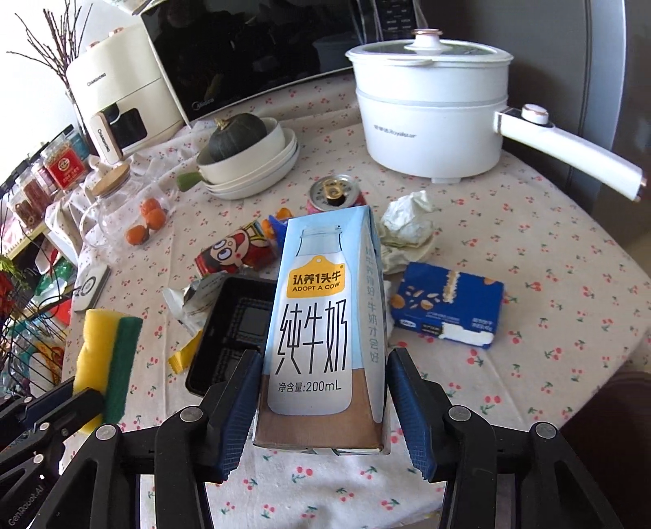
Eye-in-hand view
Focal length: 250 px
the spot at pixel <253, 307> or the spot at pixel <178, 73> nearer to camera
the spot at pixel <253, 307>

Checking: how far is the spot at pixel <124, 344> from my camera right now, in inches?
approx. 5.7 inches

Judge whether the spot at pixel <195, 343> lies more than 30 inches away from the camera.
no

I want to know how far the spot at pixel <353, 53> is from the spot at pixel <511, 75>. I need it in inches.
approx. 13.7 inches

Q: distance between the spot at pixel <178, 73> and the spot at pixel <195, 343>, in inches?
approx. 16.7 inches

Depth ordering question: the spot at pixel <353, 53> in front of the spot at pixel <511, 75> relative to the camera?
yes

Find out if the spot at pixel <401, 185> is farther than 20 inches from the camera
no

